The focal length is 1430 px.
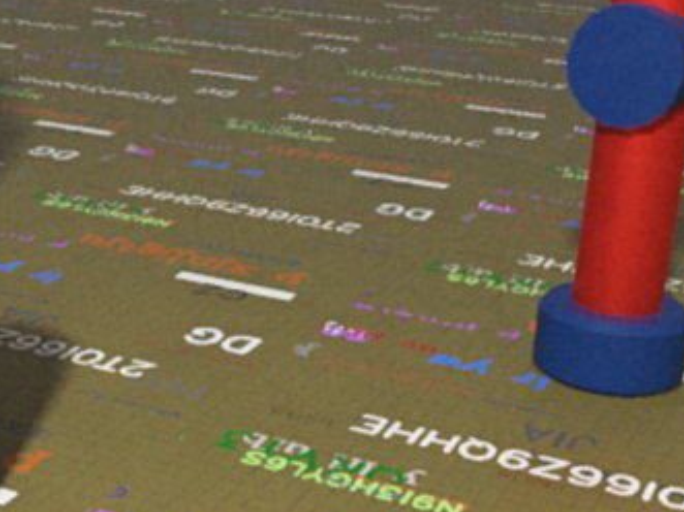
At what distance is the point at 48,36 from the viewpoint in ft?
4.84

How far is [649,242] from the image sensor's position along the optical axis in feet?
2.13

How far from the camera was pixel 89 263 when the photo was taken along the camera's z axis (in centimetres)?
78.6

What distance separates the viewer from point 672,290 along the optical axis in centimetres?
81.3

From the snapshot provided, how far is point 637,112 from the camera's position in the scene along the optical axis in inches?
24.52
